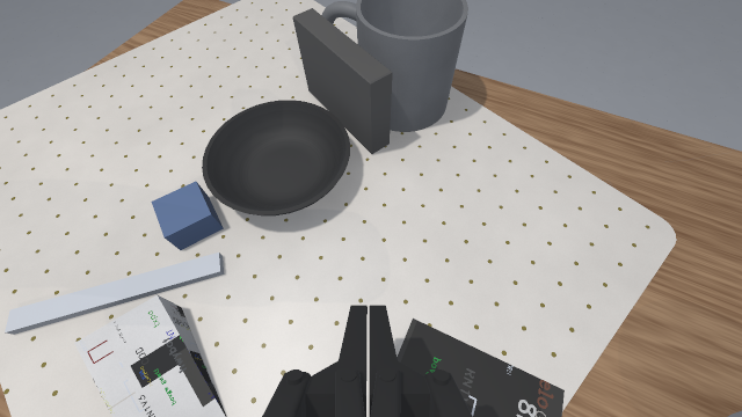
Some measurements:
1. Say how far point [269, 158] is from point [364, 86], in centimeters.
9.1 centimetres
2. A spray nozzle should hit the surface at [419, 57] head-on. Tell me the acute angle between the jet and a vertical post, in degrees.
90°
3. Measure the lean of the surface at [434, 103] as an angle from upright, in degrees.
0°
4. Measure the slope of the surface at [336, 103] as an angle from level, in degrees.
90°
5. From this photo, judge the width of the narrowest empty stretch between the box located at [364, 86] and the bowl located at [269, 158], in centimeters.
1.0 centimetres
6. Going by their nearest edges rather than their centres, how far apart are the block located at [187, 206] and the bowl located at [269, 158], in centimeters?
0.7 centimetres
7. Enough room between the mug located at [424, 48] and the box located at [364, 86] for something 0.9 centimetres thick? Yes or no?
no
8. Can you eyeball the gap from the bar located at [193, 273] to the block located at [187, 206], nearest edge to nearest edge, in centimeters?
1.2 centimetres
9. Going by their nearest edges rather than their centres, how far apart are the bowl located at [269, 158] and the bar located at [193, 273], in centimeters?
2.9 centimetres
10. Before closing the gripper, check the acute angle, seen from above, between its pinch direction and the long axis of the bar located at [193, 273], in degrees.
17°
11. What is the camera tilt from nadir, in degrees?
30°
